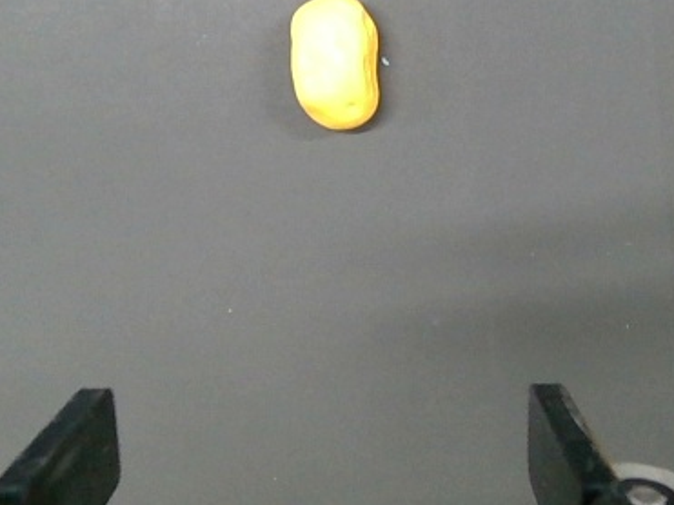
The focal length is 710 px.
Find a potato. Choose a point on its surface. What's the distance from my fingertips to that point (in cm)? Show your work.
Where the fingertips would meet: at (324, 432), depth ~ 16.4 cm
Potato: at (333, 29), depth ~ 47.3 cm
Ahead = object depth - fingertip depth = 47.3 - 16.4 = 30.9 cm
Right of the fingertips ~ -1.4 cm
Down from the fingertips ~ -15.3 cm
Total distance = sqrt(ahead**2 + right**2 + down**2) = sqrt(30.9**2 + (-1.4)**2 + (-15.3)**2) = 34.5 cm
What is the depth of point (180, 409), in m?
0.55
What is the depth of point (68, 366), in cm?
55.1
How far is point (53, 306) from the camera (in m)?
0.54
